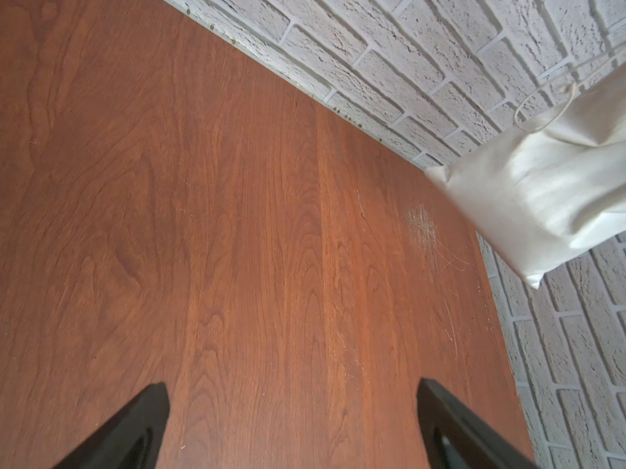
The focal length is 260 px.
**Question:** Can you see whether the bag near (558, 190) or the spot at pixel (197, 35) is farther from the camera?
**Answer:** The spot at pixel (197, 35).

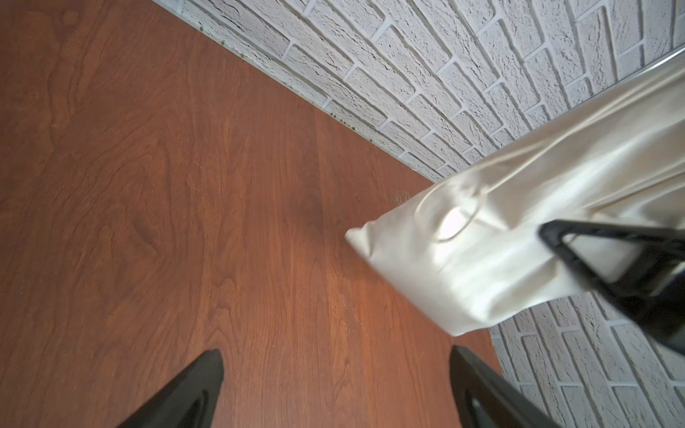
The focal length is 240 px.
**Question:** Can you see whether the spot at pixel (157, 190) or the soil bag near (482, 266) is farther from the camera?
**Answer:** The spot at pixel (157, 190).

